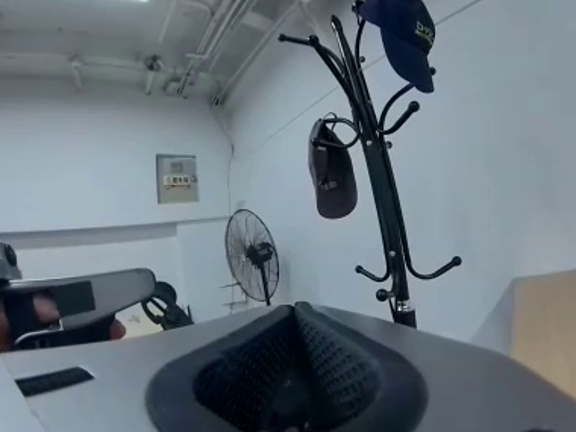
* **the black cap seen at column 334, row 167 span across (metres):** 0.14
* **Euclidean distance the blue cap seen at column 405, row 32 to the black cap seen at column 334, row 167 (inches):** 17
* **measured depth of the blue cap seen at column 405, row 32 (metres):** 0.36
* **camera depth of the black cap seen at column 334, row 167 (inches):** 29
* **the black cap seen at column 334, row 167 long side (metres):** 0.30
